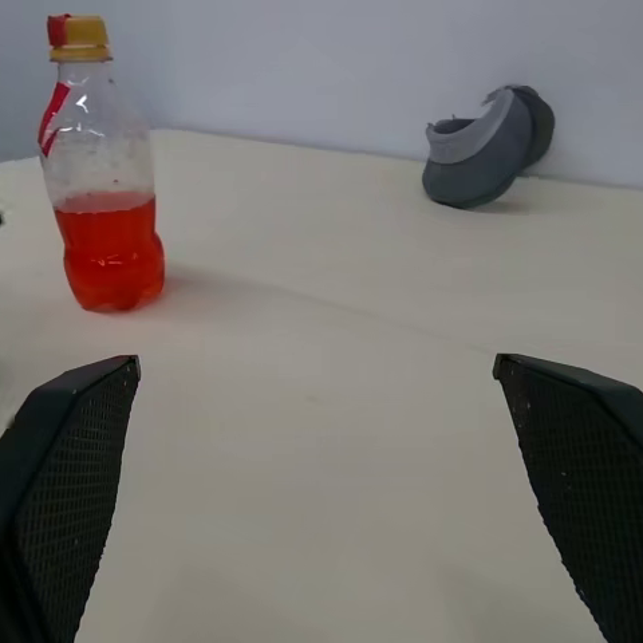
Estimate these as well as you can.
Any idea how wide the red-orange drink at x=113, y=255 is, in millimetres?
58 millimetres
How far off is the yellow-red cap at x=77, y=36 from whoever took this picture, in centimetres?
26.4 centimetres
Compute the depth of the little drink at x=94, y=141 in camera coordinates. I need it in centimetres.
28.1 centimetres
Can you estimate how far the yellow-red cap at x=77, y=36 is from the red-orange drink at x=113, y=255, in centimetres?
11.6 centimetres
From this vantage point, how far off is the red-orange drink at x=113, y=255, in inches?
12.4 inches
